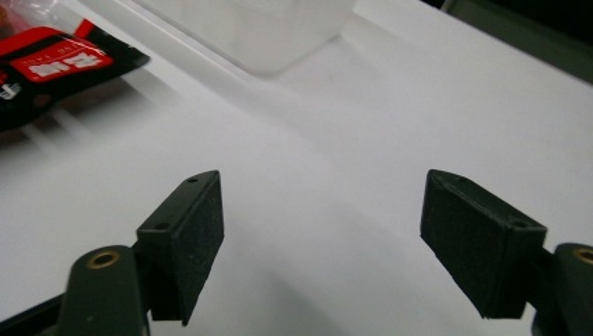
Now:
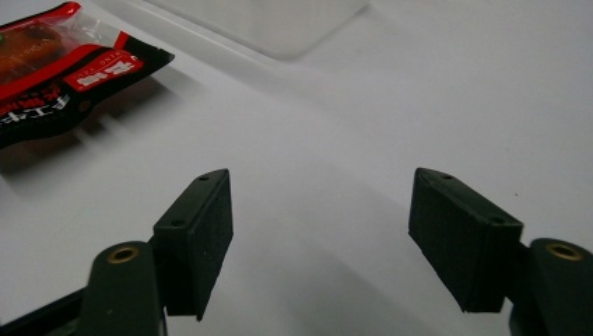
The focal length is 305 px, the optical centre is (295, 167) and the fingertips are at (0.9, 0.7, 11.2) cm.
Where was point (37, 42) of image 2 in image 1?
out of view
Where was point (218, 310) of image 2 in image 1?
[195, 322]
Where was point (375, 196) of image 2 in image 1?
[352, 214]
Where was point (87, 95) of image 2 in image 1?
[44, 88]
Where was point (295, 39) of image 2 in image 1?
[271, 57]
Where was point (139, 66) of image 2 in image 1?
[107, 63]
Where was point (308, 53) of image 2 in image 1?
[283, 73]
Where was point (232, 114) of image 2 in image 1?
[207, 125]
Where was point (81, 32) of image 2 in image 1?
[32, 10]
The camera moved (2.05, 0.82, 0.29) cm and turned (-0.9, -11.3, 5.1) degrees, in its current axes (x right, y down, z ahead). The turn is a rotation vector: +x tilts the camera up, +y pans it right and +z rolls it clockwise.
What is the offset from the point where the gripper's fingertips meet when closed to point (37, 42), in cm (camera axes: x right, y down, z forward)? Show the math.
In image 1: out of view, so can't triangulate
Estimated depth ≈ 19.5 cm
Right of the camera ≈ -16.7 cm
Down from the camera ≈ -8.1 cm
From the fingertips = (right, down, depth) − fingertips = (-16.7, -8.1, 19.5) − (0.9, 0.7, 11.2) = (-17.6, -8.8, 8.3) cm
Between the fingers? no
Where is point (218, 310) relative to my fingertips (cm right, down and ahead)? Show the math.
In image 1: (195, 322)
Lens distortion: small
With the camera's turn undone = (195, 322) rotated by (0.9, 11.3, -5.1) degrees = (272, 315)
Disparity in x = 272 − 218 = 54 px
Pixels from centre = 272 − 295 = -23 px
Depth = (focal length × move right − pixels from centre × move ahead) ÷ disparity = (305 × 2.05 − (-23) × 0.29) ÷ 54 = (625.25 − (-6.67)) ÷ 54 = 631.92 ÷ 54 = 11.7 cm
Right of the camera = (x − centre x) × depth ÷ focal length = (218 − 295) × 11.7 ÷ 305 = -3.0 cm
Down from the camera = (y − centre y) × depth ÷ focal length = (310 − 167) × 11.7 ÷ 305 = 5.5 cm
From the fingertips = (right, down, depth) − fingertips = (-3.0, 5.5, 11.7) − (0.9, 0.7, 11.2) = (-3.9, 4.8, 0.5) cm
Between the fingers? no
